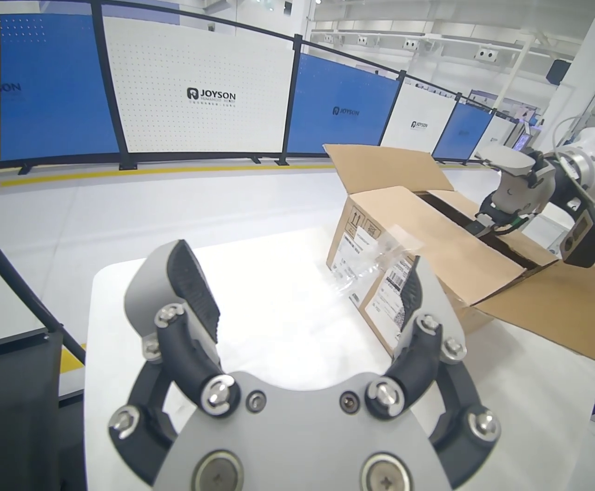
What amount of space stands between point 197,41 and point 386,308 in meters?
2.321

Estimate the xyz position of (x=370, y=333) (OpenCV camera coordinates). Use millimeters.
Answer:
(109, 146, 364)

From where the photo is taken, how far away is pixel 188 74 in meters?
1.725

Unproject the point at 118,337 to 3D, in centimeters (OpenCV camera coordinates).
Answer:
(-24.9, 12.3, 28.4)

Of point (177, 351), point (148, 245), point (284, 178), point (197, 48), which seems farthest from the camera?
point (284, 178)

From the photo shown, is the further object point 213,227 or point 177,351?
point 213,227

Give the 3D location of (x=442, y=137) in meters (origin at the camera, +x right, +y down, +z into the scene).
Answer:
(2.351, -1.843, 3.686)

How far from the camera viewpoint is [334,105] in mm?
2479

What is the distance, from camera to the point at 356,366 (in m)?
0.318

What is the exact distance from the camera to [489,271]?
0.858 feet

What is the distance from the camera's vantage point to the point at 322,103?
2.404 meters

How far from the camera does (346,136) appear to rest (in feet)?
9.254

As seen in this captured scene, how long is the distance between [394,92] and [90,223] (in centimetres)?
335.1

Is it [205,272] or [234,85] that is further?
[234,85]

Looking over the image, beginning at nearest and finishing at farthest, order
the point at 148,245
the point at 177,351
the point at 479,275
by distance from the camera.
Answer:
the point at 177,351
the point at 479,275
the point at 148,245

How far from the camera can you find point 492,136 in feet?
14.400

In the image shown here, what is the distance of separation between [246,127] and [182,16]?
923 millimetres

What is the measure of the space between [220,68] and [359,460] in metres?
2.447

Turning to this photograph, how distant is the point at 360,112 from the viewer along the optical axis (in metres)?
2.682

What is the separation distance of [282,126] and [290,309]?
2.441 m

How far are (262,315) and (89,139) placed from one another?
2322 millimetres

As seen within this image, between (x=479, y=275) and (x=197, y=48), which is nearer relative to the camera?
(x=479, y=275)

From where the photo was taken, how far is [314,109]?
241.1 centimetres
